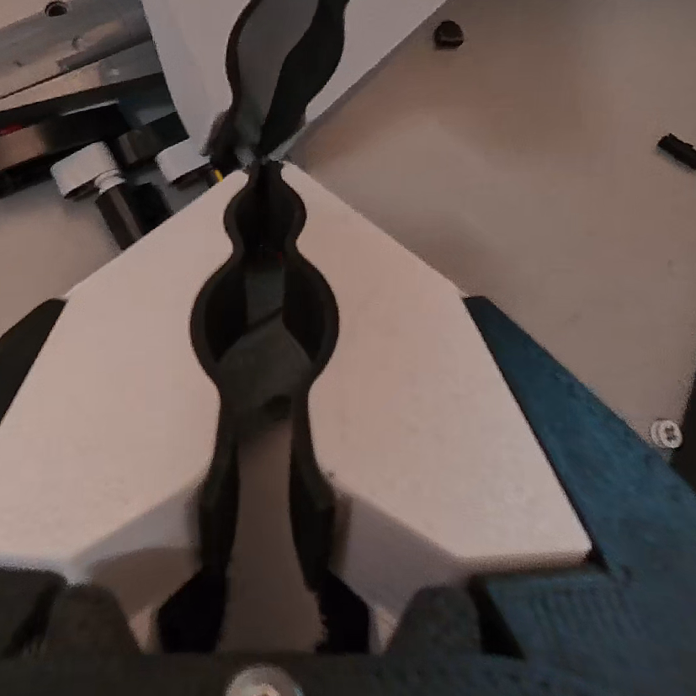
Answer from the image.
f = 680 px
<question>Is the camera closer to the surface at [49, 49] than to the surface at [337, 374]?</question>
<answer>No.</answer>
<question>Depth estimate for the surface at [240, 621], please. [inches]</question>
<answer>6.4 inches.</answer>
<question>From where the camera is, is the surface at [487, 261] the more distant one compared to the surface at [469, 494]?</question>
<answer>Yes.</answer>
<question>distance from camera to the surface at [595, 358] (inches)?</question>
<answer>8.3 inches.</answer>
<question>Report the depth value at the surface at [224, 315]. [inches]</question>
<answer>4.0 inches.</answer>
